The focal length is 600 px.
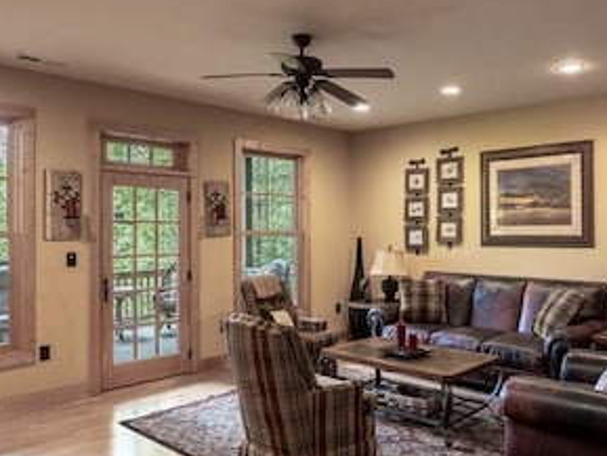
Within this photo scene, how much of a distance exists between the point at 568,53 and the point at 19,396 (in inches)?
187

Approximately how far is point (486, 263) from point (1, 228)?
4.32 m

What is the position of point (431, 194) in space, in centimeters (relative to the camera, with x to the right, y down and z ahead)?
(145, -37, 648)

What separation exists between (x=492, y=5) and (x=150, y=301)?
3.89 metres

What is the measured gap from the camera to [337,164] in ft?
23.6

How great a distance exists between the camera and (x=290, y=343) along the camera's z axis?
310cm

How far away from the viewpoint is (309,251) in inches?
268

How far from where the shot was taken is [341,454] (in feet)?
10.8

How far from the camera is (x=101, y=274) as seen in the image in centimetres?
527

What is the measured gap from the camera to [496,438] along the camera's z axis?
3.75m

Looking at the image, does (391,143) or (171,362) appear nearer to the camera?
(171,362)

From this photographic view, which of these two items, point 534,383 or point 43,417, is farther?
point 43,417

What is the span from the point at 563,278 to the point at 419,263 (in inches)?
67.2

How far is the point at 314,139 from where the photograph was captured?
6.91m

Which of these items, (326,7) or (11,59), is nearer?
(326,7)

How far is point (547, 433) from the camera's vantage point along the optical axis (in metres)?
2.79

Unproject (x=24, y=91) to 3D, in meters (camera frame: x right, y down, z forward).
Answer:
(-2.08, -1.04, 4.90)

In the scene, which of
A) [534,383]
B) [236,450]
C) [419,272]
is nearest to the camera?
[534,383]

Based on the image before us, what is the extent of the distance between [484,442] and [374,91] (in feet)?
9.90

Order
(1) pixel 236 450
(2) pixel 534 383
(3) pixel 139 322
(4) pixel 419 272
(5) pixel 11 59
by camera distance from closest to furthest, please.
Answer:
(2) pixel 534 383, (1) pixel 236 450, (5) pixel 11 59, (3) pixel 139 322, (4) pixel 419 272

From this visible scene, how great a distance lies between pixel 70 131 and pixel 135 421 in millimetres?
2354

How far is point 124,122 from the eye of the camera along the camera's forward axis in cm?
541

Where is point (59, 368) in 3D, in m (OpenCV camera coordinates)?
(-1.89, 1.12, 5.03)
